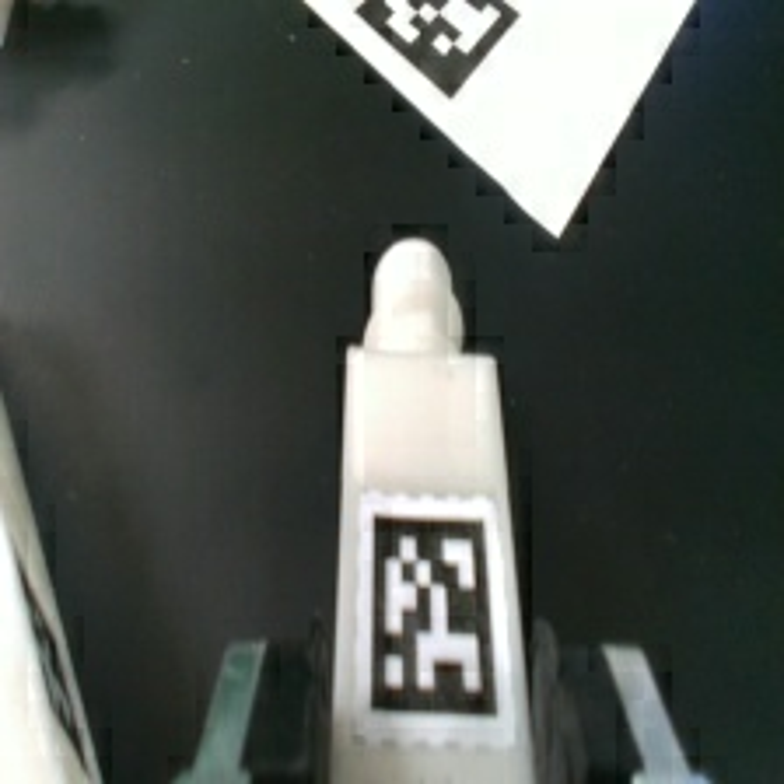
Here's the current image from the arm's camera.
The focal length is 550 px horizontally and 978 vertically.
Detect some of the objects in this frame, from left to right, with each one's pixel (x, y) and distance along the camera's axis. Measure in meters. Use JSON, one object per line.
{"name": "white object", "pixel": [428, 687], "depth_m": 0.081}
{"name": "white object", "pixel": [537, 92], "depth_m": 0.202}

